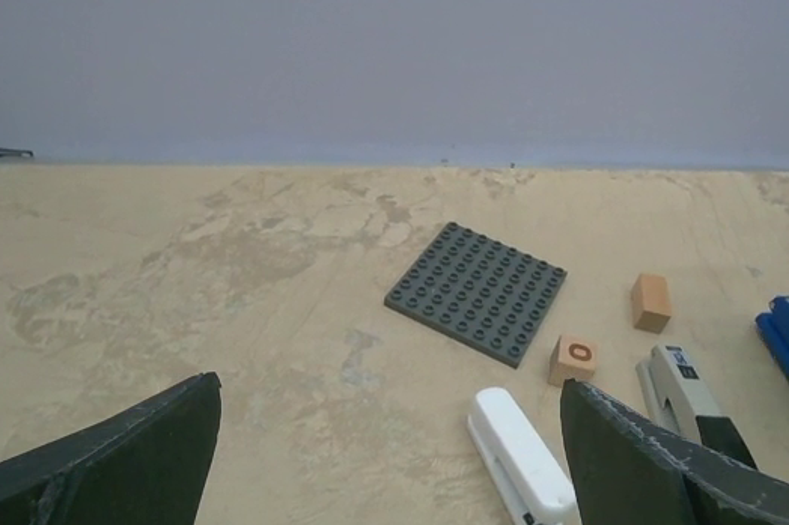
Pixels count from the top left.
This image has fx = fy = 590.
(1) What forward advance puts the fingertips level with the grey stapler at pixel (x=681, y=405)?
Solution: approximately 14.6 centimeters
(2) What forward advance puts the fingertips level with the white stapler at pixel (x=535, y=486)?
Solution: approximately 7.2 centimeters
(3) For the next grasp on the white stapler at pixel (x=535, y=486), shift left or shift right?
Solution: right
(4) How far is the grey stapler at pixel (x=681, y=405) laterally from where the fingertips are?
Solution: 20.1 centimeters to the right
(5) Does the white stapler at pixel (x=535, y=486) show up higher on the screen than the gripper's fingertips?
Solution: no
